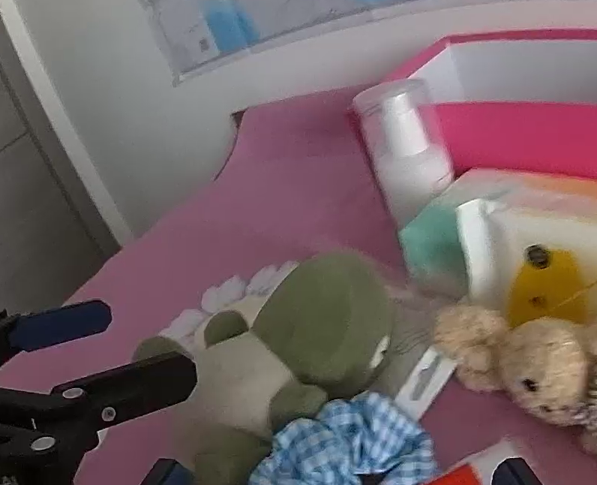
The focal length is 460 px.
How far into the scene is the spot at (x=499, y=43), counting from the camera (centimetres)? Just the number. 36.9
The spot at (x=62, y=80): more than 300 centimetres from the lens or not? no
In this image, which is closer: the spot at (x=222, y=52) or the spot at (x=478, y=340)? spot at (x=478, y=340)
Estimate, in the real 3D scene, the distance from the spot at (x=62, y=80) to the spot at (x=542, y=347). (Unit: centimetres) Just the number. 148.1
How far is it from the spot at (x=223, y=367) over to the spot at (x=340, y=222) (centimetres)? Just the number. 21.2
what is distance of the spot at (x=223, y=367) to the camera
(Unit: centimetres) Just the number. 18.9
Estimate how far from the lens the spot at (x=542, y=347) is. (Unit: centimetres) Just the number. 14.5
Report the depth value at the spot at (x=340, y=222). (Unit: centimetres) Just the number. 37.8
